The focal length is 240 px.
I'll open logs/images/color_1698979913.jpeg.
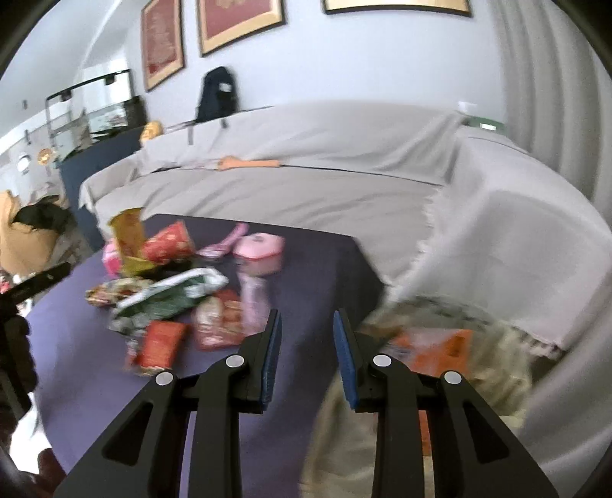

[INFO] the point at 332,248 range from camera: 374 millimeters.
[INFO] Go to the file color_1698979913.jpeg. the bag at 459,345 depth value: 193 millimeters.
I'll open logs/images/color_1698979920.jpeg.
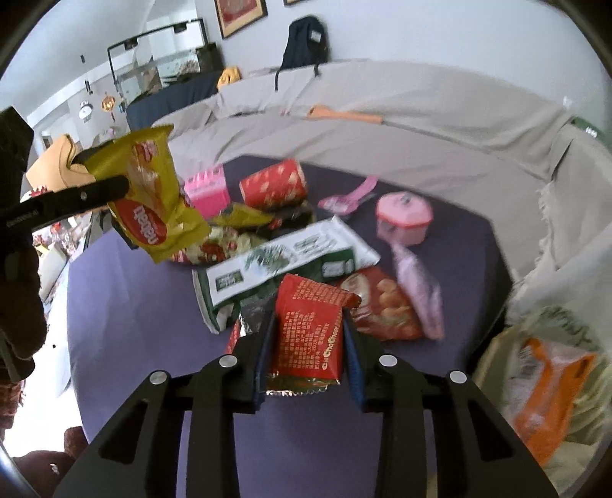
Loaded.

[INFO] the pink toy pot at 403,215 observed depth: 236 millimeters.
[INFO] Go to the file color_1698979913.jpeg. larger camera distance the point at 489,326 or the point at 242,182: The point at 242,182.
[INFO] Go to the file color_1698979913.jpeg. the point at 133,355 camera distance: 183 millimeters.
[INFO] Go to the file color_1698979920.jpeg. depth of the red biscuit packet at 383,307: 181 millimeters.
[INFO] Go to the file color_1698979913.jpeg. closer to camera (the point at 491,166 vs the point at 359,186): The point at 491,166.
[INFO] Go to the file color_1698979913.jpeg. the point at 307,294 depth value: 293 millimeters.
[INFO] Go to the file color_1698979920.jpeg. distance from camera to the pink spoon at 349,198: 310 millimeters.
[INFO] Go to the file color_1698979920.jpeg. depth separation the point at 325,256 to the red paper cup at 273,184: 93 millimeters.
